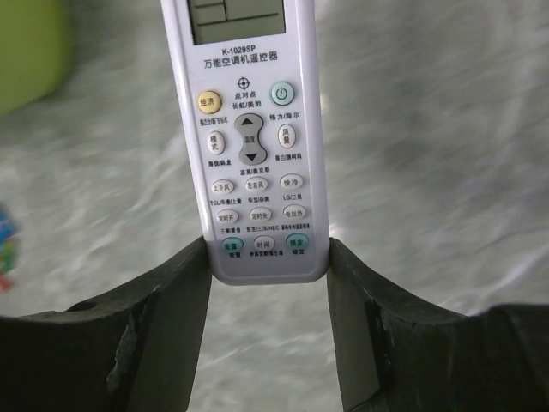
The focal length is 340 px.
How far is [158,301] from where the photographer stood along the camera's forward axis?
84mm

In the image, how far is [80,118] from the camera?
10.96 inches

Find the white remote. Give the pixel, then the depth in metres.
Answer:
(253,129), 0.116 metres

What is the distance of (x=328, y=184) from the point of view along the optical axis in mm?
205

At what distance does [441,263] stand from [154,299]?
16.2 cm

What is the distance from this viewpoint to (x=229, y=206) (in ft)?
0.413

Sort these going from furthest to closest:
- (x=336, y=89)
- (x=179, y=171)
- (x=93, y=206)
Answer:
1. (x=93, y=206)
2. (x=179, y=171)
3. (x=336, y=89)

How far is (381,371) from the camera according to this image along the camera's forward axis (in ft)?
0.216

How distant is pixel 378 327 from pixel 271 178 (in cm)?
6.7

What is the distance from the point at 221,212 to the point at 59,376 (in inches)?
3.10

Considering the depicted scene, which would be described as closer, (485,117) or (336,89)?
(485,117)

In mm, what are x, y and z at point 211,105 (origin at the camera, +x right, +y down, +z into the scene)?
(-23, -33, 114)

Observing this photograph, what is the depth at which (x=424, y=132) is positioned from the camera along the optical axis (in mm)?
175

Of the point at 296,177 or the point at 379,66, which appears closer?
the point at 296,177

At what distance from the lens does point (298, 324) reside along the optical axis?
24.2 centimetres

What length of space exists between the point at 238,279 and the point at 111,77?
205 millimetres

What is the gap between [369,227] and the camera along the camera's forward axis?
201 mm

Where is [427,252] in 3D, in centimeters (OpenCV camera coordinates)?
(8.3, 2.8, 19.1)
